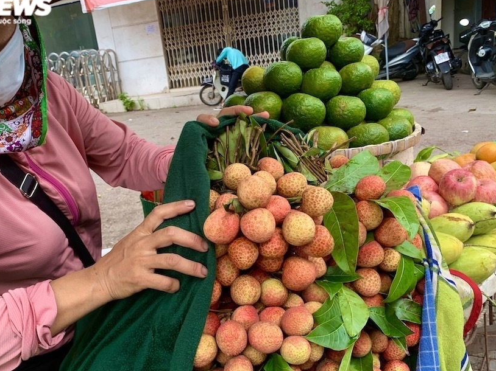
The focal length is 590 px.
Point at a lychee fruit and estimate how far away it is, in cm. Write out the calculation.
Pixel: (231, 337)
Edges: (229, 319), (234, 355)
Size in the image = √((234 − 229)² + (355 − 319)²) = 36 px
Actual size ≈ 3.6 cm
Depth = focal length × actual size ÷ size in the image = 590 × 3.6 ÷ 36 = 59.0 cm
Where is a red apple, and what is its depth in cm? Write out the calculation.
Pixel: (457, 187)
Edges: (440, 194), (476, 178)
Size in the image = √((476 − 440)² + (194 − 178)²) = 39 px
Actual size ≈ 5.8 cm
Depth = focal length × actual size ÷ size in the image = 590 × 5.8 ÷ 39 = 87.7 cm
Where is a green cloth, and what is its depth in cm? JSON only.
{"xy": [147, 318], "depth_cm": 63.6}
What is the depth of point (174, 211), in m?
0.641
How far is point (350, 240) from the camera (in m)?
0.633
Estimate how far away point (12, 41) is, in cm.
70.8
